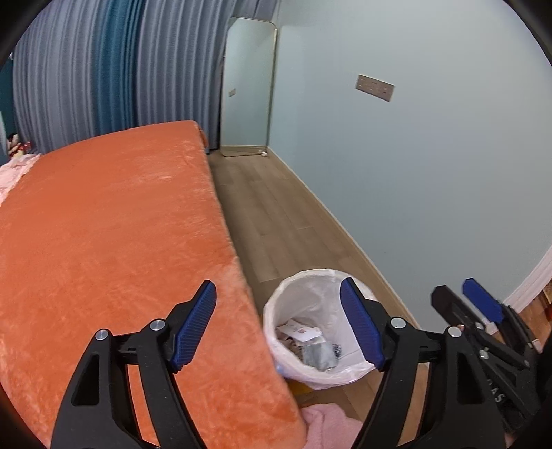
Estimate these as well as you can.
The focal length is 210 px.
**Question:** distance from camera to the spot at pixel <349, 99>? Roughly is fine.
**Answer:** The camera is separated from the spot at pixel <349, 99> by 102 centimeters.

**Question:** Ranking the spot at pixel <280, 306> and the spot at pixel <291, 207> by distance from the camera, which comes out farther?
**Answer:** Between the spot at pixel <280, 306> and the spot at pixel <291, 207>, the more distant from the lens is the spot at pixel <291, 207>.

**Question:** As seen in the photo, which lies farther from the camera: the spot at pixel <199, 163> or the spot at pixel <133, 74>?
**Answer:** When the spot at pixel <199, 163> and the spot at pixel <133, 74> are compared by camera distance, the farther is the spot at pixel <133, 74>.

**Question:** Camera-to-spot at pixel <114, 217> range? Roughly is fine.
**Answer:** Seen from the camera, the spot at pixel <114, 217> lies at a depth of 51 centimeters.

